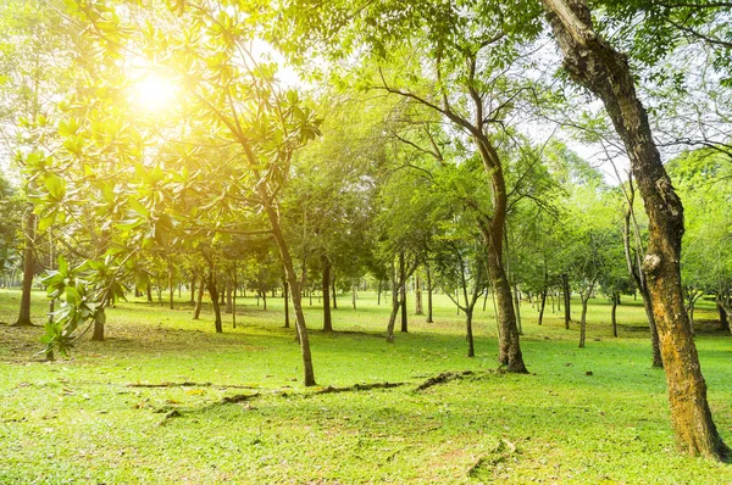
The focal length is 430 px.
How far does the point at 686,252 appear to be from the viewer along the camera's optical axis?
82.6ft

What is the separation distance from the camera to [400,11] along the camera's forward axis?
7090 millimetres

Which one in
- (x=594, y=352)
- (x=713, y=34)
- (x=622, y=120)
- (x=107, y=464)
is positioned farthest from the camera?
(x=594, y=352)

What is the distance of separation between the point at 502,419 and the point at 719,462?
8.94 ft

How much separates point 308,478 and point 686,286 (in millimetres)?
31909

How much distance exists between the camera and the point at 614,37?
8.27m

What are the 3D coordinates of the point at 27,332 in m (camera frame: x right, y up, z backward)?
(-13.34, -3.53, -17.08)

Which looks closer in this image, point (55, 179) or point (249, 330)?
point (55, 179)

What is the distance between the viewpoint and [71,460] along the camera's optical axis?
4.51 meters

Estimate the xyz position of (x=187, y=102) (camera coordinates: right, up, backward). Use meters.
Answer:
(-2.33, 1.82, -5.65)

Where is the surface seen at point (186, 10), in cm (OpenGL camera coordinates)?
(-210, 271, -505)

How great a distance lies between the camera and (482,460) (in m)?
4.73

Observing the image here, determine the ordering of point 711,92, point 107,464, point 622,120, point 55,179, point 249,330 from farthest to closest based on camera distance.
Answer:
point 249,330 > point 711,92 > point 622,120 > point 107,464 > point 55,179

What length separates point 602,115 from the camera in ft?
48.1

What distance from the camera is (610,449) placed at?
17.5 feet

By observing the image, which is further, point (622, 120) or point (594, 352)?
point (594, 352)

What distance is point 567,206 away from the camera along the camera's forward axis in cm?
2525

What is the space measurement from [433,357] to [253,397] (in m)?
11.2

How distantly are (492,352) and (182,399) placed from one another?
15.7 meters

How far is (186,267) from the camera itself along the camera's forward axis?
2325cm

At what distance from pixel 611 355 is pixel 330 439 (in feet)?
66.1

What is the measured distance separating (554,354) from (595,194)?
9875 millimetres

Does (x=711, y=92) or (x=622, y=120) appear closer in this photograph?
(x=622, y=120)
